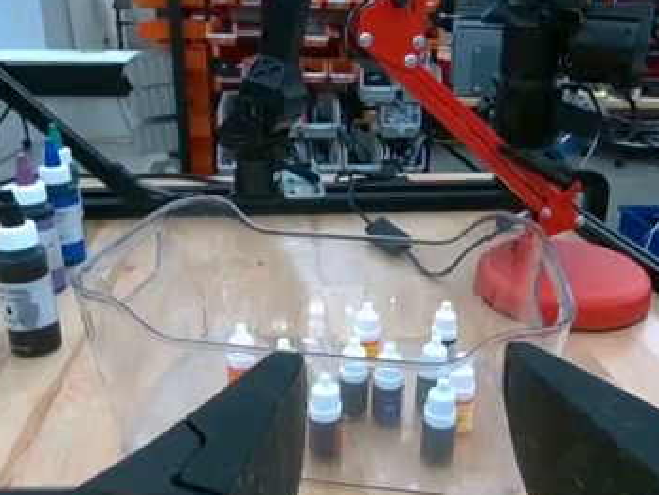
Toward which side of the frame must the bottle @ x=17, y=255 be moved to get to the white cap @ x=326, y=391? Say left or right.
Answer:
right
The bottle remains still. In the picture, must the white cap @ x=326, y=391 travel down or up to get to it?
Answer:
up
